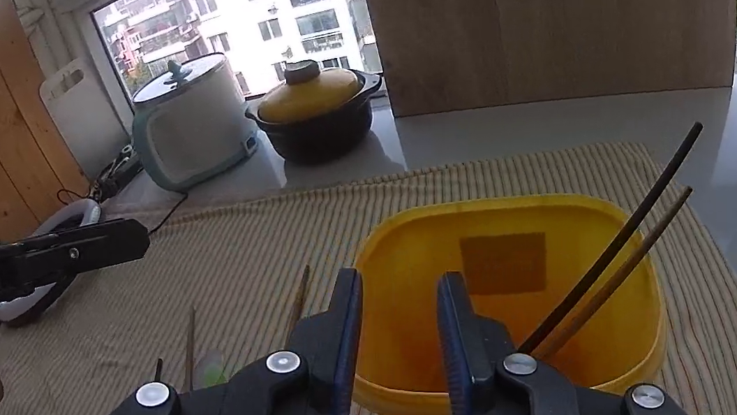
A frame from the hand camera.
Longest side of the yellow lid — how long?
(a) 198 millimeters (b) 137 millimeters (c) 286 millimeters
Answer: (b)
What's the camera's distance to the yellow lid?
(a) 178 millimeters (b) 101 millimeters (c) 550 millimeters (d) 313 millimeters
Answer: (c)
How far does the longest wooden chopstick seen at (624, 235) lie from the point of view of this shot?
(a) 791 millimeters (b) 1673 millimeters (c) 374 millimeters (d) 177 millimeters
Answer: (d)
